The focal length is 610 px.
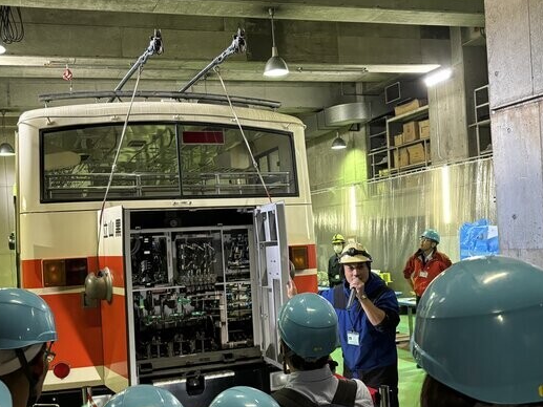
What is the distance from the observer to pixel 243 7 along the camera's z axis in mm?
8598

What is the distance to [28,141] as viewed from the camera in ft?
17.0

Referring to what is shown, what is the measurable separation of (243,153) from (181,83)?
7585mm

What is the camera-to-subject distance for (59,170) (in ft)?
17.1

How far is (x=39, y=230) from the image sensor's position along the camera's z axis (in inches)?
197

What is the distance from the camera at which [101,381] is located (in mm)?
4905

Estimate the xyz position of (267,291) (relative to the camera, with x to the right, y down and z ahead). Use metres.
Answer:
(-0.04, 0.76, 5.25)

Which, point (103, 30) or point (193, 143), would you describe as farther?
point (103, 30)

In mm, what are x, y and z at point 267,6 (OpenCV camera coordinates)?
(-58, -2649, 8435)

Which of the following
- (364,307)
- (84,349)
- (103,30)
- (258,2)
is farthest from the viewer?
(103,30)

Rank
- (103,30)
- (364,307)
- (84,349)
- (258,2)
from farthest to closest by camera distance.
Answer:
(103,30) > (258,2) > (84,349) > (364,307)

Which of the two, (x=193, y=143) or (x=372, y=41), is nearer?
(x=193, y=143)

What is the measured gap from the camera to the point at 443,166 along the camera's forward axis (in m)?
11.3

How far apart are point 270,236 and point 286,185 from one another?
3.00 feet

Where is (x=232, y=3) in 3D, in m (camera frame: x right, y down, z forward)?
(-0.53, -2.70, 8.47)

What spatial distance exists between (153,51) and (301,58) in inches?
267

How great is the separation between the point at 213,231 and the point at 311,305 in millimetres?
2703

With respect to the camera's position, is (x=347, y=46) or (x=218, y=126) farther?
(x=347, y=46)

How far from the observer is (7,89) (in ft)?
44.1

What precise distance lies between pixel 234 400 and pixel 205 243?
3442 mm

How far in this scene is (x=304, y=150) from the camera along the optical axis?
6.01m

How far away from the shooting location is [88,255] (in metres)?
5.07

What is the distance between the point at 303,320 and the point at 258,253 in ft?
8.48
